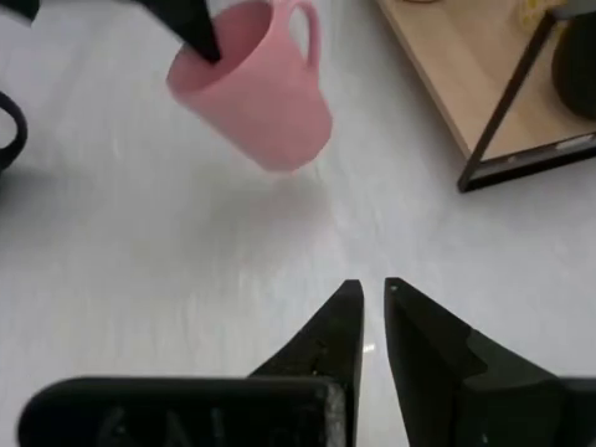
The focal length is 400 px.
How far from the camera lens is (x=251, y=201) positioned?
36.5 cm

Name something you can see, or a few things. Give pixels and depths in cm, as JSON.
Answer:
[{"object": "pink mug", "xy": [265, 102], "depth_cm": 26.3}]

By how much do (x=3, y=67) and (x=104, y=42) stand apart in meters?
0.109

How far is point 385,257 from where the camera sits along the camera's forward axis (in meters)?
0.332

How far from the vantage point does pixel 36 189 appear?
1.268 feet

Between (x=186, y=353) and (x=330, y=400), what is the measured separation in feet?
0.978

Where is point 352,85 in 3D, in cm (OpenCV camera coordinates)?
(5.8, -14.6, 42.0)

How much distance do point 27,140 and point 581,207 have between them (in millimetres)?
528

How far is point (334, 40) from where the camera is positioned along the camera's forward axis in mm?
452

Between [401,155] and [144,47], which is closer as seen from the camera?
[401,155]

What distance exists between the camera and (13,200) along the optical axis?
38.3 cm

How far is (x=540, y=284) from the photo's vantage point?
31.1cm

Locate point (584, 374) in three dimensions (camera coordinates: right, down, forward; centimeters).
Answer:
(21.2, 11.2, 27.8)

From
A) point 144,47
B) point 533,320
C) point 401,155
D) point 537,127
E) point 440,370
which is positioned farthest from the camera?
point 144,47

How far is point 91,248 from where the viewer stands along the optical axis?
0.354 metres

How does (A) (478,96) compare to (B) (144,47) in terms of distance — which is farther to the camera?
(B) (144,47)

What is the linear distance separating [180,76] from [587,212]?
1.168 feet

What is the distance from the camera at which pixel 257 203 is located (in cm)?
36.4
